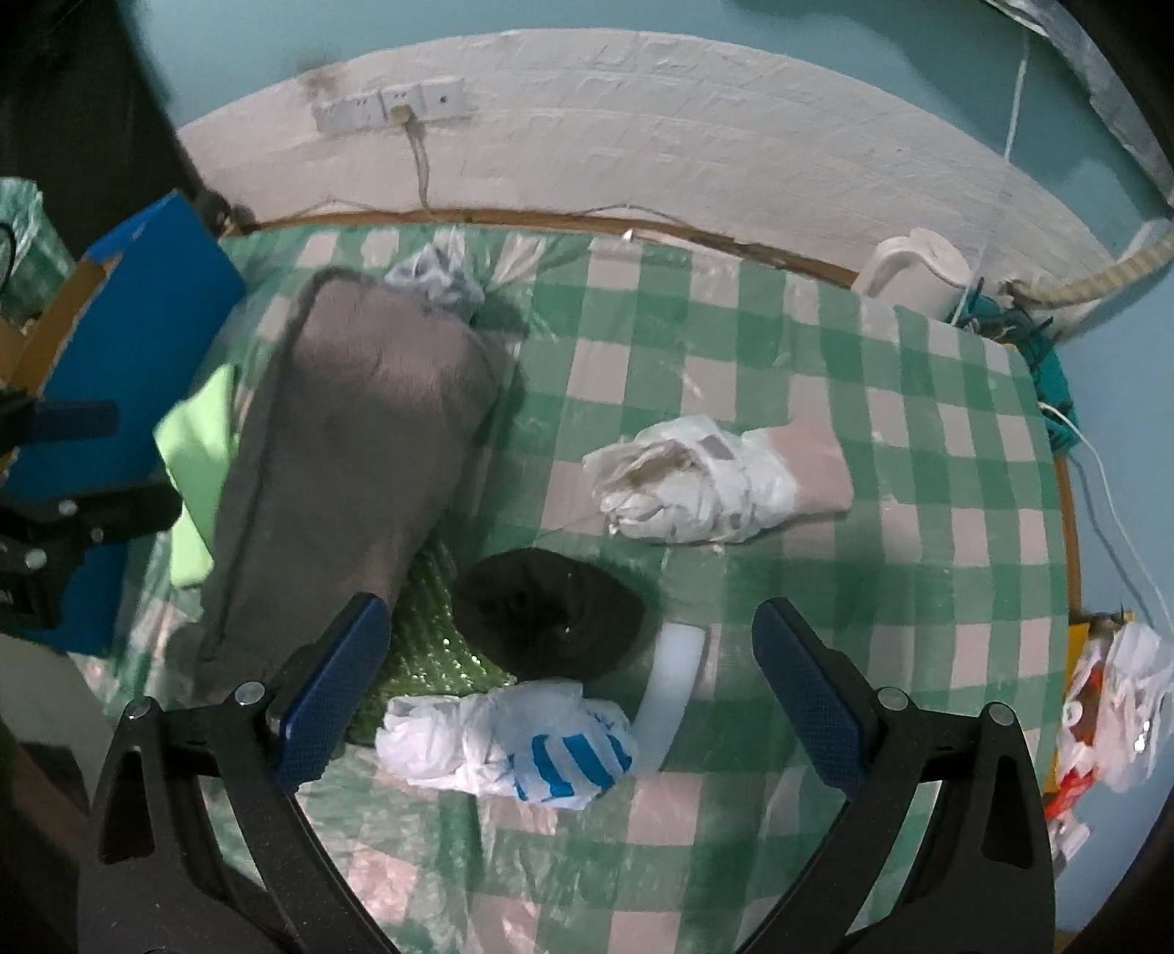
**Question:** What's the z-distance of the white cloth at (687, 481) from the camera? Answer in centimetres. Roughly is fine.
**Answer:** The camera is 17 cm from the white cloth at (687, 481).

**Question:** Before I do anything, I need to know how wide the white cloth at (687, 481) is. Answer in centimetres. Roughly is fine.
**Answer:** It measures about 5 cm.

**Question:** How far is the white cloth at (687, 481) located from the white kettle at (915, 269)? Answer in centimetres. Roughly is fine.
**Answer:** About 60 cm, straight-line.

